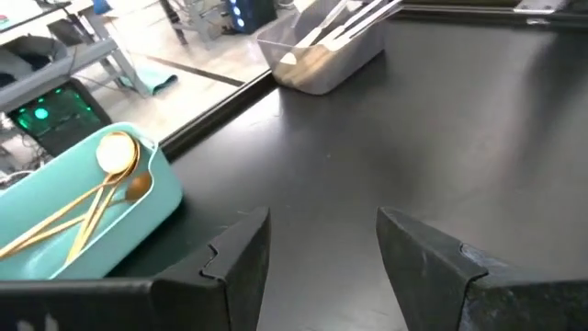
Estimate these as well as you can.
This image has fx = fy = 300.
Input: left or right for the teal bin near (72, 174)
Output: left
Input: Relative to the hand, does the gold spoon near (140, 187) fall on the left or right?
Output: left
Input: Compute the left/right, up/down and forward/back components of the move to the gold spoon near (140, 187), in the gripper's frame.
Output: Left by 8.3 inches; down by 3.8 inches; forward by 9.9 inches
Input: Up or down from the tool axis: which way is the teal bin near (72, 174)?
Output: Down
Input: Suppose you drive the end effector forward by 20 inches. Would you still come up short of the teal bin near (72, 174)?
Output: No
